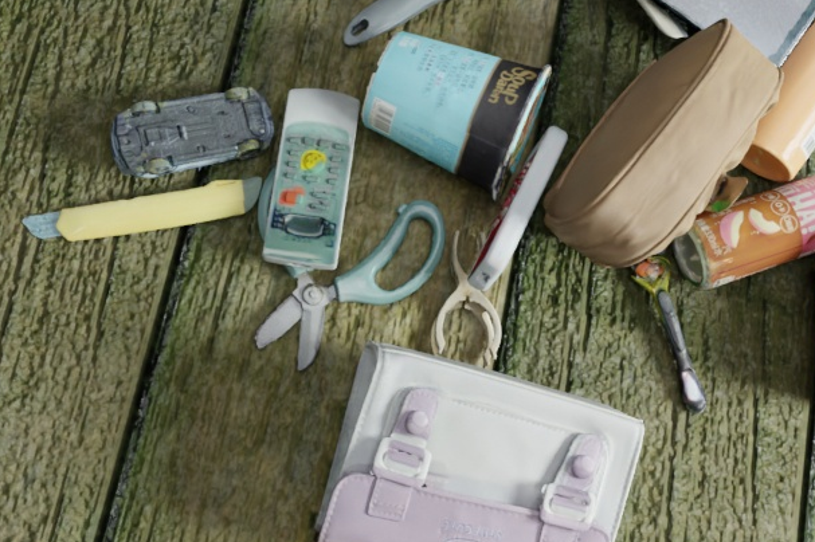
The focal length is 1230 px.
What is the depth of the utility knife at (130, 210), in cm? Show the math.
Edge pixels: (31, 234), (260, 192)
Actual span across the view ≈ 17.2 cm
Span in the image = sqrt((260 - 31)^2 + (234 - 192)^2) = 233 px
Depth = focal length * actual span / span in the image = 1230 * 17.2 / 233 = 90.8 cm
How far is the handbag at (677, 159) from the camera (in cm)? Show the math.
Edge pixels: (747, 40), (579, 253)
Actual span across the view ≈ 20.3 cm
Span in the image = sqrt((747 - 579)^2 + (253 - 40)^2) = 271 px
Depth = focal length * actual span / span in the image = 1230 * 20.3 / 271 = 92.1 cm
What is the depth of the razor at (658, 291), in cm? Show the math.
Edge pixels: (647, 258), (691, 412)
Actual span across the view ≈ 12.3 cm
Span in the image = sqrt((691 - 647)^2 + (412 - 258)^2) = 160 px
Depth = focal length * actual span / span in the image = 1230 * 12.3 / 160 = 94.6 cm
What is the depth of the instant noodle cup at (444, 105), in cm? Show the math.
Edge pixels: (368, 84), (532, 138)
Actual span across the view ≈ 13.1 cm
Span in the image = sqrt((532 - 368)^2 + (138 - 84)^2) = 173 px
Depth = focal length * actual span / span in the image = 1230 * 13.1 / 173 = 93.1 cm
